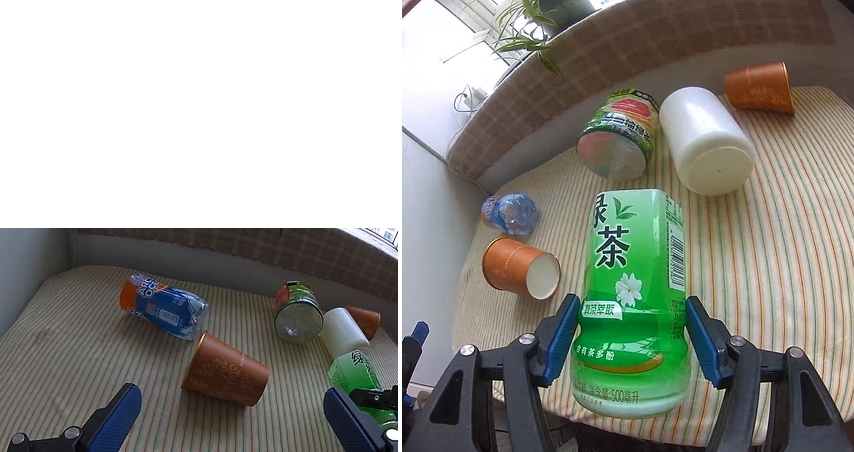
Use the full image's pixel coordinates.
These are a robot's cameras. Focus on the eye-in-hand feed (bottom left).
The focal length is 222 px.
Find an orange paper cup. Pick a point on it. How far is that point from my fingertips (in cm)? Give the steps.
Where the fingertips would meet: pixel (229, 382), depth ≈ 13.1 cm
Orange paper cup: pixel (226, 376), depth ≈ 22.1 cm
Ahead = object depth - fingertip depth = 22.1 - 13.1 = 9.0 cm
Right of the fingertips ≈ -0.3 cm
Down from the fingertips ≈ 1.7 cm
Distance = sqrt(ahead^2 + right^2 + down^2) = sqrt(9.0^2 + (-0.3)^2 + 1.7^2) = 9.2 cm
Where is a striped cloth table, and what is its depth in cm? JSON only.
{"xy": [86, 348], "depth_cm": 25.2}
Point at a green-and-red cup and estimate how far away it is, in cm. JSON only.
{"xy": [295, 312], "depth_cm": 34.1}
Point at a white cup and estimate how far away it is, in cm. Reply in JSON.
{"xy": [342, 326], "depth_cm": 34.6}
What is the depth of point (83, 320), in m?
0.29
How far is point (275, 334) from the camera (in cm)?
38.5
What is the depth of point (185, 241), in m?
0.44
